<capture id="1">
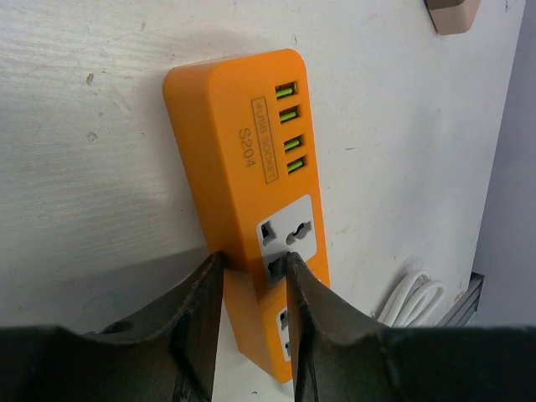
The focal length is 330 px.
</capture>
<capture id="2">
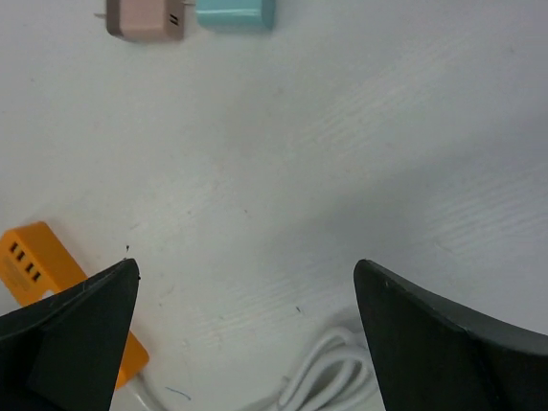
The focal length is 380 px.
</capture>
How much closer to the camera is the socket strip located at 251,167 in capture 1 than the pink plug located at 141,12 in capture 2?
11.5 centimeters
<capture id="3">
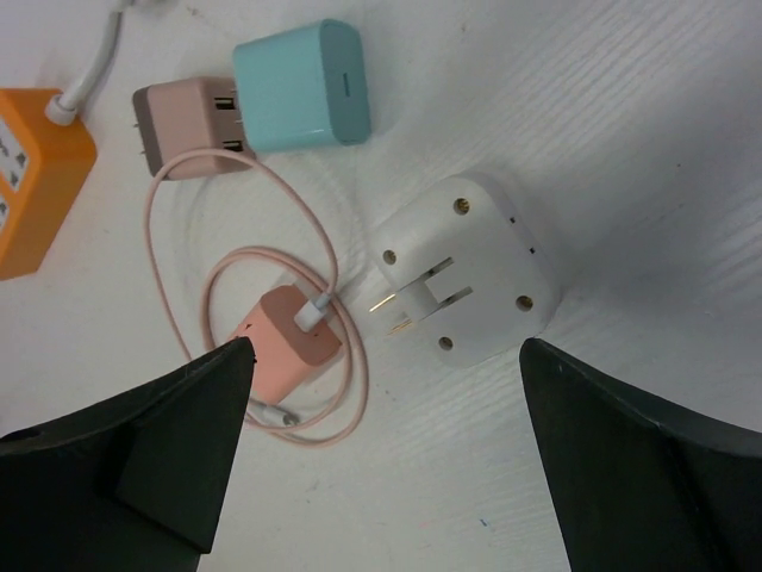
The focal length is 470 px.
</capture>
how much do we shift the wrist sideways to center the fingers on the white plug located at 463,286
2.8 centimeters right
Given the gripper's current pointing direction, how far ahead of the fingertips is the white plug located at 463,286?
2.9 centimeters
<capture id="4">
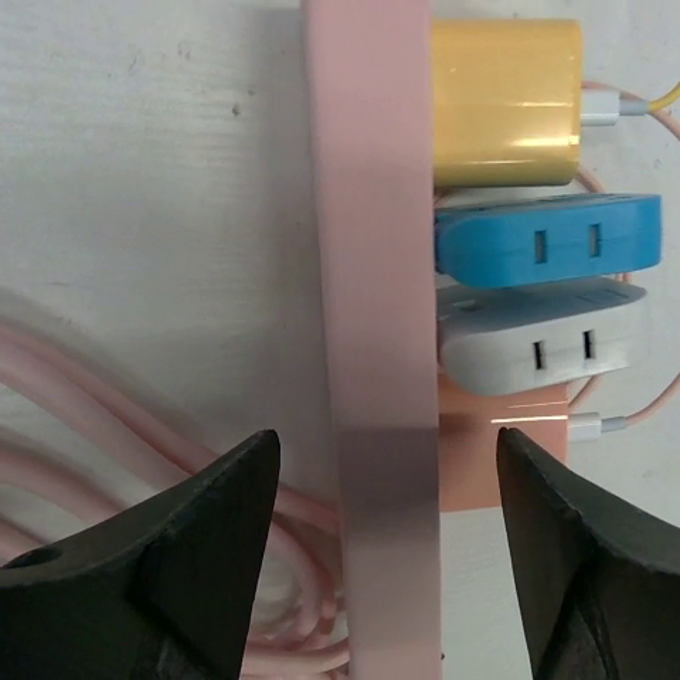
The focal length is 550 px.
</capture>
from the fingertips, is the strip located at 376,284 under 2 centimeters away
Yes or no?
No
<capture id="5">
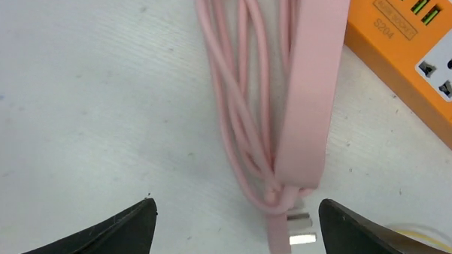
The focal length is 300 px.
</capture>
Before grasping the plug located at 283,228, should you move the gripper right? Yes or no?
Yes
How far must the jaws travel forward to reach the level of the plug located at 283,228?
2.2 centimeters
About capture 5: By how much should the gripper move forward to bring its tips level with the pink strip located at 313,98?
6.5 centimeters
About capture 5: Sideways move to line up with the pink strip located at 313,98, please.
4.5 centimeters right
